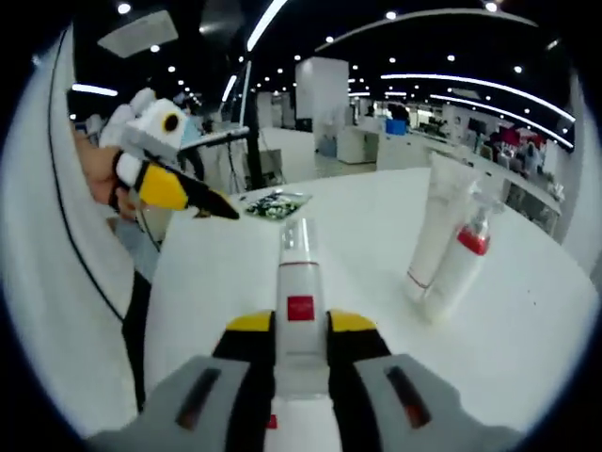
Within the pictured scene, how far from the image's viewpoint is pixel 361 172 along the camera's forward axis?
3192mm

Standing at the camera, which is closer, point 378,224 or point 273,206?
point 378,224

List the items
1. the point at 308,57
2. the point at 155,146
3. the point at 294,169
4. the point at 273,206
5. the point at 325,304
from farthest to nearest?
1. the point at 308,57
2. the point at 294,169
3. the point at 273,206
4. the point at 325,304
5. the point at 155,146

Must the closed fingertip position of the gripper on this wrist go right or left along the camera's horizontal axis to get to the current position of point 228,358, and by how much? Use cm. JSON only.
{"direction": "left", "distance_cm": 4.1}

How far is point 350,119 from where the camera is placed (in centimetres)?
355.6

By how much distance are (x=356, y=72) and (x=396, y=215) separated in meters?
5.717

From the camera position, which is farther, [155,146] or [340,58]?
[340,58]

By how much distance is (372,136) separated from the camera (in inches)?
132.67

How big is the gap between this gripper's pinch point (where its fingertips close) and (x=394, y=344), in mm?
136

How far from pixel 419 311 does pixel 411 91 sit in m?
6.250

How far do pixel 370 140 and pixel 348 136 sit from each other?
17.54 inches

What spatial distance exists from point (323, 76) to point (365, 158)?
2.225 metres

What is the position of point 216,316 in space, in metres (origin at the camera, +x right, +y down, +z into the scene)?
(-0.111, 0.121, 0.218)

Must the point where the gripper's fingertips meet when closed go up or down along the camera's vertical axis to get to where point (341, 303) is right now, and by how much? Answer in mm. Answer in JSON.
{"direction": "down", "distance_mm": 49}

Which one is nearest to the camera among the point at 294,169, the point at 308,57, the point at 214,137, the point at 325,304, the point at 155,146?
the point at 155,146

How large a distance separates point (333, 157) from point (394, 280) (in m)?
4.164

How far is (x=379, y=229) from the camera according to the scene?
1.273 ft

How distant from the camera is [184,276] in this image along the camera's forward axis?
27.9 cm

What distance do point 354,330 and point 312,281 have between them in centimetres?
3.8

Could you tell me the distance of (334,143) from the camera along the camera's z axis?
157.75 inches

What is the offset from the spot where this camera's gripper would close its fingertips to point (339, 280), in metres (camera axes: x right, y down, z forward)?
(0.042, 0.027, 0.148)

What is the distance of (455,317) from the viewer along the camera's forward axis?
7.34 inches

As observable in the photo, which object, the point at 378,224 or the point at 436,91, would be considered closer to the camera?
the point at 378,224

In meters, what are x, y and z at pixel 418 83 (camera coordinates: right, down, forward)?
(3.317, -4.018, 3.826)

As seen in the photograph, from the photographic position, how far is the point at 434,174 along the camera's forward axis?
174 mm

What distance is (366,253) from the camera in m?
0.323

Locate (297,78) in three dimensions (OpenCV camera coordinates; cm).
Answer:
(-11.2, -363.3, 396.7)
